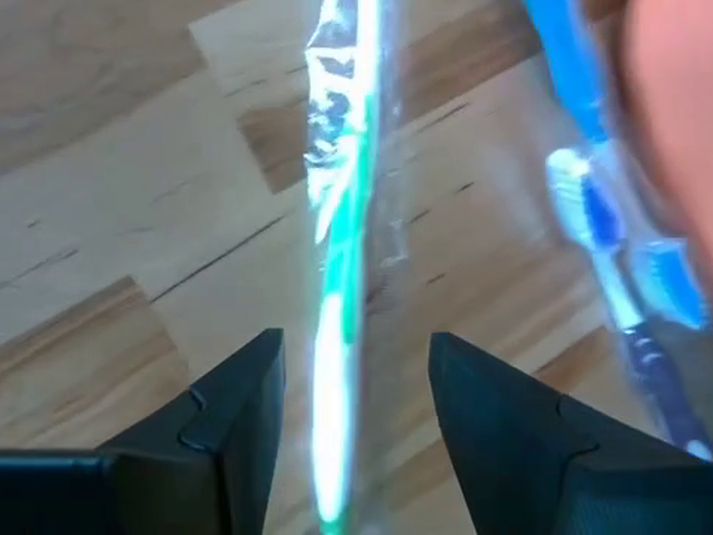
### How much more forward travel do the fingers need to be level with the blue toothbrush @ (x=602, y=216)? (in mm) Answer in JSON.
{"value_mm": 36}

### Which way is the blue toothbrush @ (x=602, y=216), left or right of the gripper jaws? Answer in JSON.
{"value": "right"}

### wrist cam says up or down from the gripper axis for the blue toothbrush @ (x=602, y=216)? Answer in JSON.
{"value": "up"}

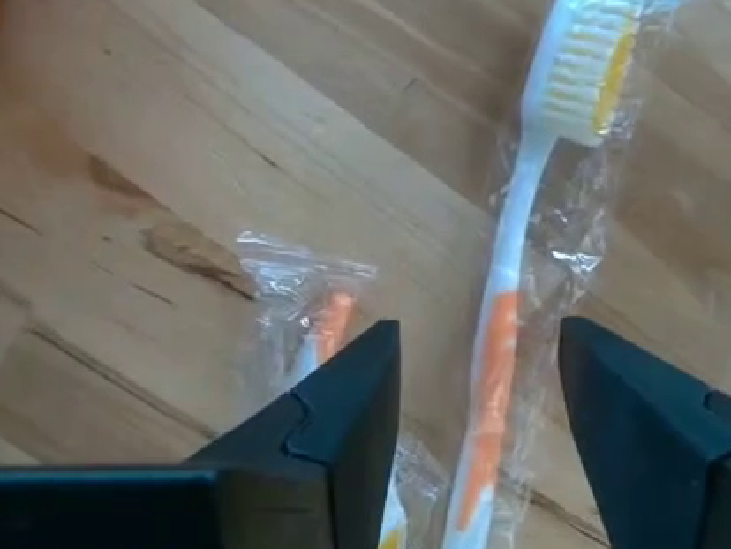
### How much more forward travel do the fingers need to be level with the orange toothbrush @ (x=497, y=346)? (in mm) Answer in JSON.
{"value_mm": 20}

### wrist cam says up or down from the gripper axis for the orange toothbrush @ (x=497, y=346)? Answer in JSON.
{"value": "down"}

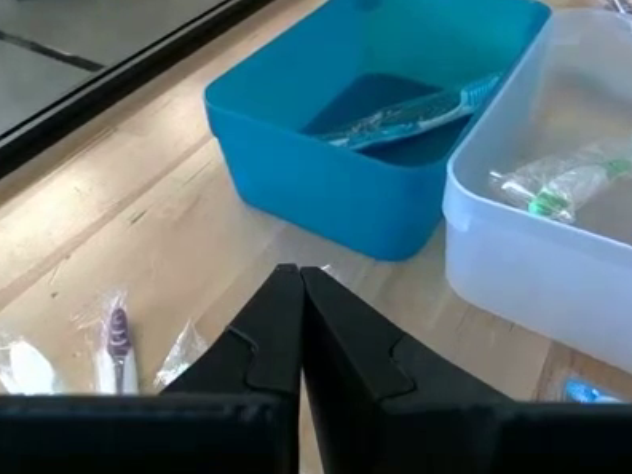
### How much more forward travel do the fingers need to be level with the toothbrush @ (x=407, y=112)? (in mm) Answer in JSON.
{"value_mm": 234}

